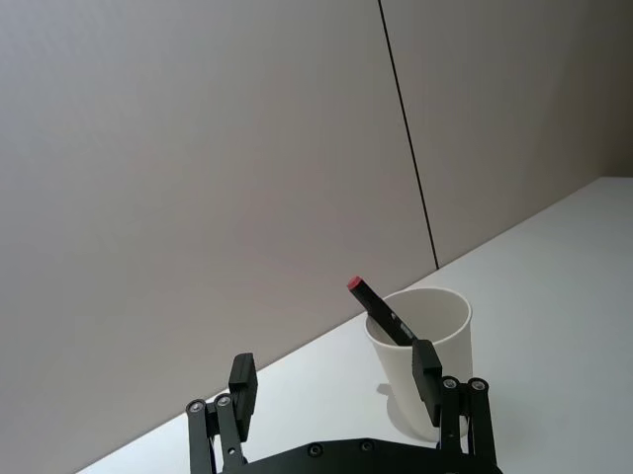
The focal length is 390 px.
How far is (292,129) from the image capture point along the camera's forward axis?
0.467 m

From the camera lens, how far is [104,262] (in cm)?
39.9

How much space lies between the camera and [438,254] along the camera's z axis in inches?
23.85

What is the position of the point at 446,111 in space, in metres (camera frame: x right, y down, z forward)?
(0.186, -0.174, 0.564)

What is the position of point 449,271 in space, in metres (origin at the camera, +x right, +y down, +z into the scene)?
(0.200, 0.061, 0.595)

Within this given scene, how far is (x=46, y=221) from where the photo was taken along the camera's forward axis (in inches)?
14.57

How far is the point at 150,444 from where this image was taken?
0.427 m

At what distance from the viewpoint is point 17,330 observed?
37.4 cm

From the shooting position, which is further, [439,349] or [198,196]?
[198,196]

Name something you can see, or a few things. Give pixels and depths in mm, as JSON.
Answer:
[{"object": "pen holder", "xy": [453, 359], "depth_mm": 292}]

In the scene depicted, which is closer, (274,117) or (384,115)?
(274,117)

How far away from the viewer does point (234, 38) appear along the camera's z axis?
1.376 ft

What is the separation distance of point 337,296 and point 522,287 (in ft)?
0.796

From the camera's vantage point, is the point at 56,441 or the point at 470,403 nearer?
the point at 470,403

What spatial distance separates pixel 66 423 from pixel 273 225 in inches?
12.03

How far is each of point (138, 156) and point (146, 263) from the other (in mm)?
113

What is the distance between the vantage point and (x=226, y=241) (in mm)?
455

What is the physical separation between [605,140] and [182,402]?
0.847 m
